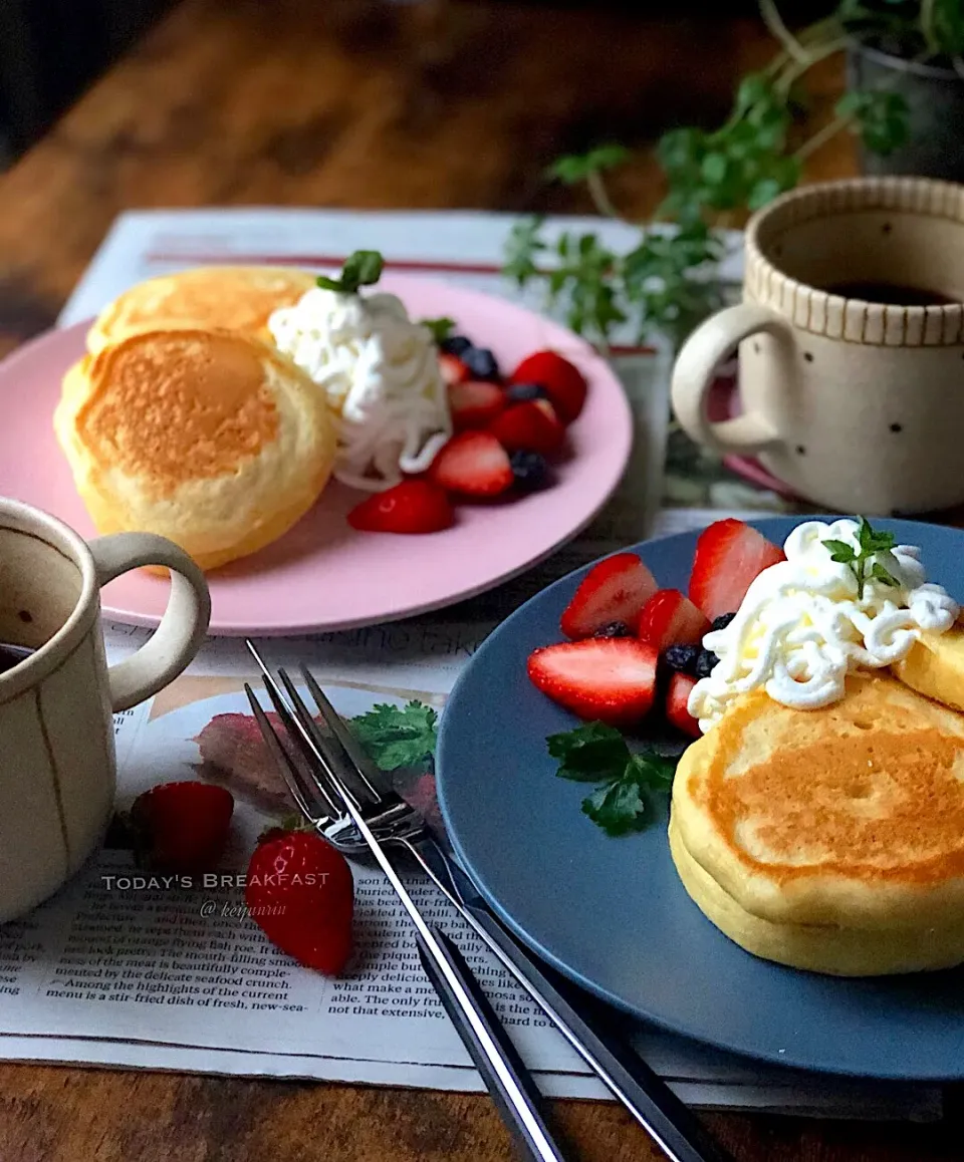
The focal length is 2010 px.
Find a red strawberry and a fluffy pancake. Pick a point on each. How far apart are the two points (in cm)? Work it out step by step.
Red strawberry: pixel (302, 897), depth ≈ 52.4 cm
Fluffy pancake: pixel (196, 441), depth ≈ 64.8 cm
Gap across the image ≈ 13.6 cm
Depth gap = 64.8 - 52.4 = 12.4 cm
Distance = √(gap across the image² + depth gap²) = √(13.6² + 12.4²) = 18.4 cm
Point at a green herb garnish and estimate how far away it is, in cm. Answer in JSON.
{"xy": [612, 775], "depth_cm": 54.8}
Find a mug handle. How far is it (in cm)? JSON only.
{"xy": [174, 620], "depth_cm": 55.9}
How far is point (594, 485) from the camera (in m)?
0.680
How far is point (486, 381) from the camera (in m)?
0.748
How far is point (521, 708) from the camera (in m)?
0.564
